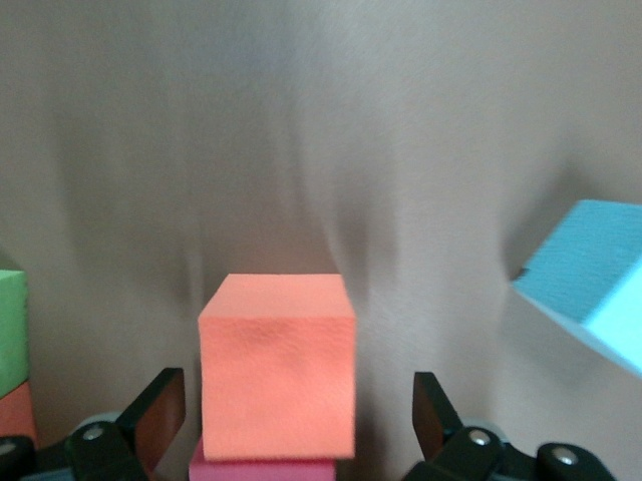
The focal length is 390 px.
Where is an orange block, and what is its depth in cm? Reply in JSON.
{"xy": [277, 333], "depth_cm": 14.1}
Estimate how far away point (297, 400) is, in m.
0.146
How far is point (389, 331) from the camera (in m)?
0.211
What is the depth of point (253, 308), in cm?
14.9
